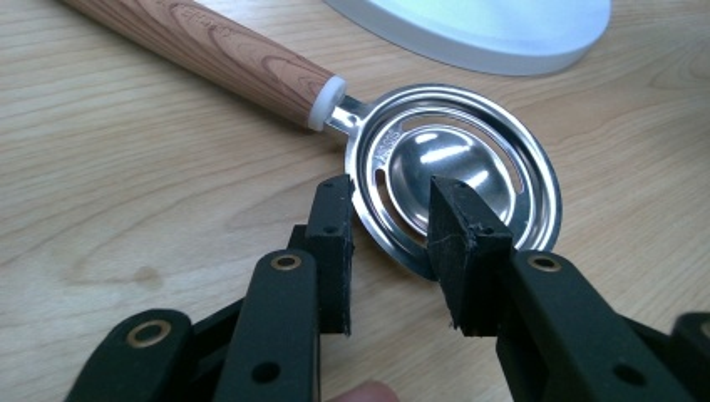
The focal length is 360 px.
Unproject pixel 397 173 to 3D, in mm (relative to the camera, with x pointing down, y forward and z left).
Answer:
(-8, 106, -12)

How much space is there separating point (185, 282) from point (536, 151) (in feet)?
0.359

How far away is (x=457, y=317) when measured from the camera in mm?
76

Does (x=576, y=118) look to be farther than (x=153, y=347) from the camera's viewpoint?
Yes

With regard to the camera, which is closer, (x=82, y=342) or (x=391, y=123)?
(x=82, y=342)

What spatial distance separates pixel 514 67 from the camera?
0.547 feet

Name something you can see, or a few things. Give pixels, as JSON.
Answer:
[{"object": "metal egg separator", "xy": [456, 171]}]

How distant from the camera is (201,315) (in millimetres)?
91

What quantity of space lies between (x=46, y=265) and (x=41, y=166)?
1.14 inches

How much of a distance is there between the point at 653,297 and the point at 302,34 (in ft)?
0.549

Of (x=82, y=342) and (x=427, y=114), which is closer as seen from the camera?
(x=82, y=342)

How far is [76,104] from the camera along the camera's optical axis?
10.9cm

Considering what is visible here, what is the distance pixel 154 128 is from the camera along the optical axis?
0.367 feet

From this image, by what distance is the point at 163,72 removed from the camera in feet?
0.401

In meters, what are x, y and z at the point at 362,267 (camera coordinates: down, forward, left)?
(0.019, 0.106, -0.002)

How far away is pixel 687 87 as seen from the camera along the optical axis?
0.211 metres

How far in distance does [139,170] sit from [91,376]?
71 millimetres

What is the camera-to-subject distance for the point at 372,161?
0.104m
